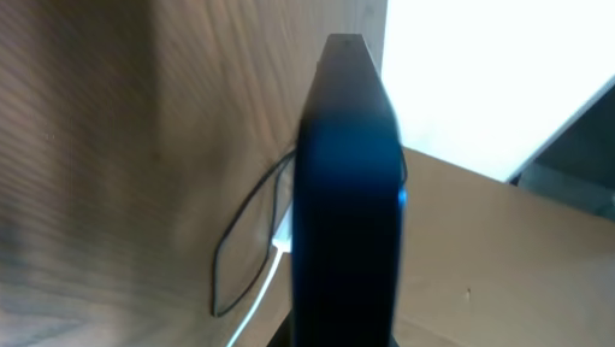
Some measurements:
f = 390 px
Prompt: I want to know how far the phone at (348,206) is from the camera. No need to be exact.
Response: In camera coordinates, the phone at (348,206) has a depth of 5 centimeters.

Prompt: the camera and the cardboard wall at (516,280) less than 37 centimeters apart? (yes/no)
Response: no

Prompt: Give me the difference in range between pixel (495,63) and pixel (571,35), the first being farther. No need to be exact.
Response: The range offset of pixel (495,63) beyond pixel (571,35) is 12 centimeters.

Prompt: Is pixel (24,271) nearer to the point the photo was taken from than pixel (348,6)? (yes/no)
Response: yes

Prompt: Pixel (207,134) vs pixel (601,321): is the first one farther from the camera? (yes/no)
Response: no

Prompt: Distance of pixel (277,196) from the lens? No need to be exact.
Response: Pixel (277,196) lies at roughly 51 centimeters from the camera.

